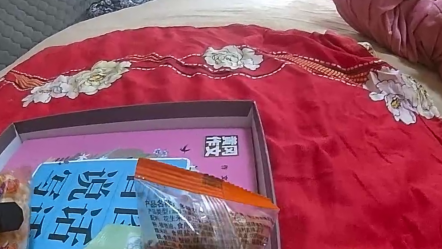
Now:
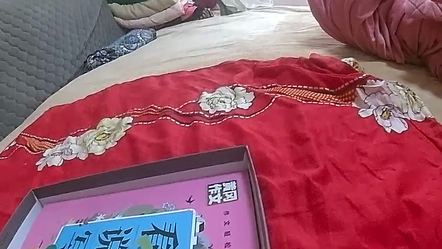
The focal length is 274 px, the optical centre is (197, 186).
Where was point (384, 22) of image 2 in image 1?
[404, 20]
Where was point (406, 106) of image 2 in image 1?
[416, 100]
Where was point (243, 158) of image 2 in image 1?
[248, 113]
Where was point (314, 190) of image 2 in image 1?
[322, 159]
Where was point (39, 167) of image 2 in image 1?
[24, 104]
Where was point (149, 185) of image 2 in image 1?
[141, 129]
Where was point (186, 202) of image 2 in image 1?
[180, 150]
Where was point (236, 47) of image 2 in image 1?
[247, 14]
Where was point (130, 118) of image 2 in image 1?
[128, 63]
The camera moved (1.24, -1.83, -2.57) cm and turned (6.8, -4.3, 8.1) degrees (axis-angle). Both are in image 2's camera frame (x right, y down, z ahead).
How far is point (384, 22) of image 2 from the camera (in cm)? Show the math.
Same point in image 1: (404, 20)
Lens distortion: too large to triangulate
Depth: about 42.9 cm
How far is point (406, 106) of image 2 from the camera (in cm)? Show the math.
Same point in image 1: (416, 100)
Lens distortion: too large to triangulate
Depth: about 31.1 cm
